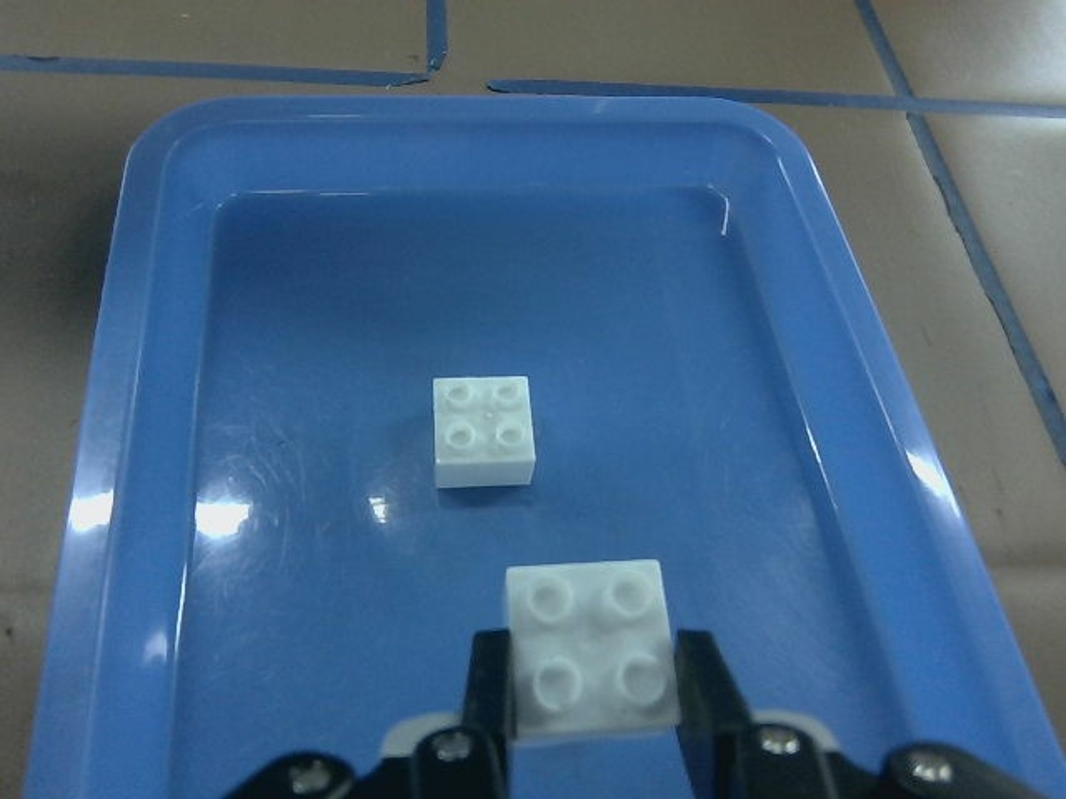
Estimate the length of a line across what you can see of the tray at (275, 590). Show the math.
True size ≈ 26.2 cm
Edges: (80, 448), (931, 446)
Size in pixels = √((931 − 80)² + (448 − 446)²) = 851 px
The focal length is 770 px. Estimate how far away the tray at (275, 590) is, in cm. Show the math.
Distance from the camera = focal length × true size ÷ size in pixels = 770 × 26.2 ÷ 851 = 23.7 cm
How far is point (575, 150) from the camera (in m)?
0.33
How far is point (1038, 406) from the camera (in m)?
0.31
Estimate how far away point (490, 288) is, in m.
0.30
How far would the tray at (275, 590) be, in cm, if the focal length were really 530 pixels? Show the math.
Distance from the camera = focal length × true size ÷ size in pixels = 530 × 26.2 ÷ 851 = 16.3 cm
